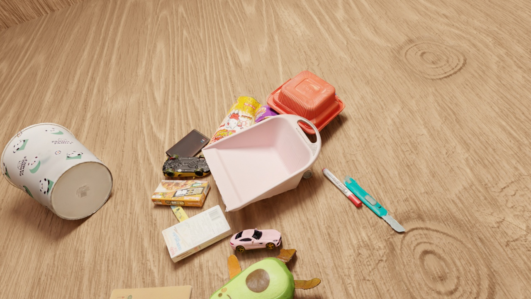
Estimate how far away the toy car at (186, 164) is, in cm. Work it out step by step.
Edges: (162, 167), (209, 167)
True span ≈ 13.7 cm
Span in pixels = 209 − 162 = 47 px
Focal length ≈ 380 px
Depth = focal length × true span ÷ span in pixels = 380 × 13.7 ÷ 47 = 110.8 cm
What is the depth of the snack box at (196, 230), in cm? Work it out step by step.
Edges: (166, 247), (226, 218)
True span ≈ 16.3 cm
Span in pixels = √((226 − 166)² + (247 − 218)²) = 67 px
Depth = focal length × true span ÷ span in pixels = 380 × 16.3 ÷ 67 = 92.4 cm
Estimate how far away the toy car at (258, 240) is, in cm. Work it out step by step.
Edges: (229, 242), (281, 236)
True span ≈ 12.1 cm
Span in pixels = √((281 − 229)² + (242 − 236)²) = 52 px
Depth = focal length × true span ÷ span in pixels = 380 × 12.1 ÷ 52 = 88.4 cm
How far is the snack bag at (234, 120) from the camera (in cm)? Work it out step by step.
Edges: (240, 96), (210, 144)
True span ≈ 17.5 cm
Span in pixels = √((240 − 210)² + (144 − 96)²) = 57 px
Depth = focal length × true span ÷ span in pixels = 380 × 17.5 ÷ 57 = 116.7 cm
